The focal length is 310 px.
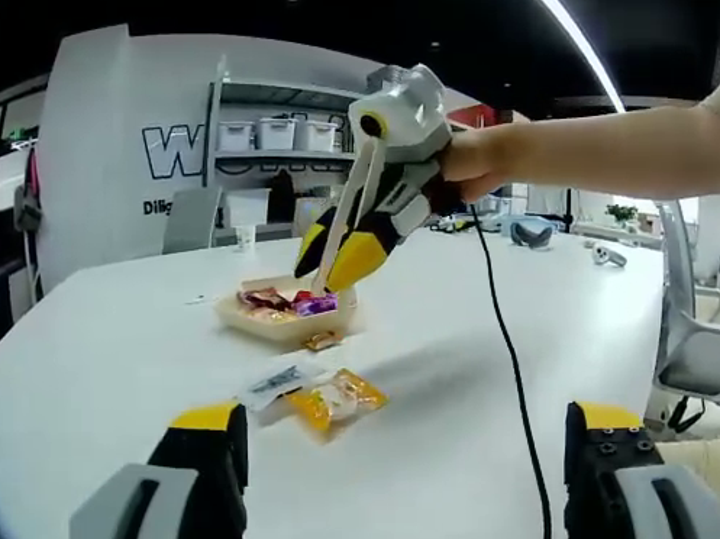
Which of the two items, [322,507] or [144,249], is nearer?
[322,507]

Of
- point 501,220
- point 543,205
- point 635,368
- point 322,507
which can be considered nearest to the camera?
point 322,507

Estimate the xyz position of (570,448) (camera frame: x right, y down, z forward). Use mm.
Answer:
(69, 62, 73)

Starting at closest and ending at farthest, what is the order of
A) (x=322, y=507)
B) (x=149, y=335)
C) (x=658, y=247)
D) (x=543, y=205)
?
1. (x=322, y=507)
2. (x=149, y=335)
3. (x=658, y=247)
4. (x=543, y=205)

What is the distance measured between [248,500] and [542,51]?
15.180 ft

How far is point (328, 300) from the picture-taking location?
43.3 centimetres

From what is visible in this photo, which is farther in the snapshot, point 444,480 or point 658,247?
point 658,247

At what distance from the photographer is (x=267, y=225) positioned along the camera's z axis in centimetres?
227.4

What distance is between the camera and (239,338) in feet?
1.191

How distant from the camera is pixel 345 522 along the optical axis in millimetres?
130

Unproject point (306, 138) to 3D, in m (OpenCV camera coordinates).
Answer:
(-0.446, -1.025, 2.248)

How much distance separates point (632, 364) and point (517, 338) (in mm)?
159

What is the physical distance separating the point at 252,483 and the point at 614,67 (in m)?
4.928

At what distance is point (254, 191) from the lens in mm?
2339

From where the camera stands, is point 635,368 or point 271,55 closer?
point 635,368

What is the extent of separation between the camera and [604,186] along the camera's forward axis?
22.6cm

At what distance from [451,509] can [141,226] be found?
9.342 feet

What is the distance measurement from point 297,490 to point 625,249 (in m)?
1.629

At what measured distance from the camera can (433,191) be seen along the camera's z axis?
241 mm

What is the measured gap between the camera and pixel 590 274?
64.8 cm

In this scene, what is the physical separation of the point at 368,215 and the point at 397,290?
335 millimetres

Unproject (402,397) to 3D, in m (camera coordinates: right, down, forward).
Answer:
(0.034, 0.112, 0.250)

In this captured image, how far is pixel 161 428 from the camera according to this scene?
189 mm
